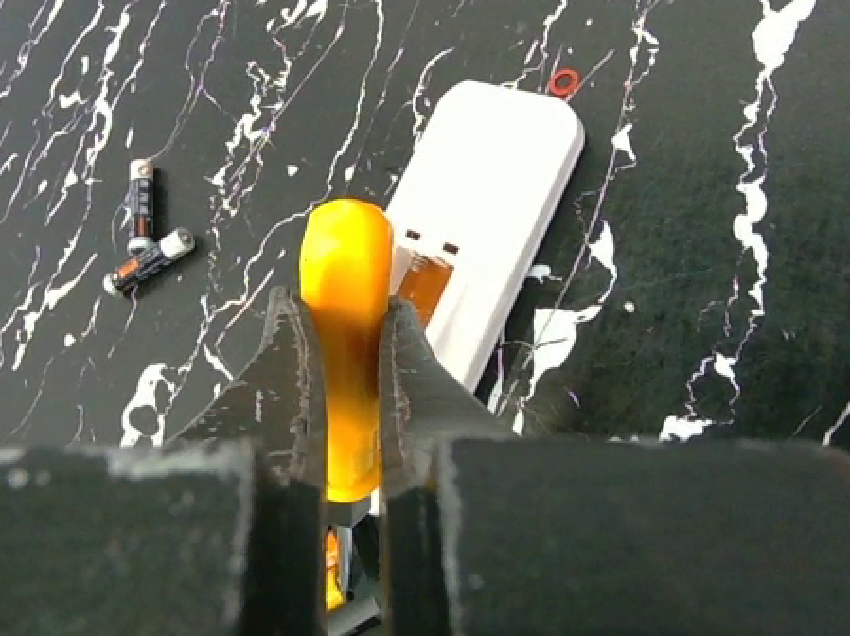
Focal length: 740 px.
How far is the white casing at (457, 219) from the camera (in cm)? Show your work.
True size ≈ 4.8 cm
Endpoints: (394, 191), (534, 253)
Size in the image = √((534 − 394)² + (253 − 191)²) = 153 px
Distance from the camera = focal length × true size / size in the image = 740 × 4.8 / 153 = 23.2 cm
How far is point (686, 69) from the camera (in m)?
0.219
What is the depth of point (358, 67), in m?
0.286
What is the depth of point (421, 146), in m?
0.237
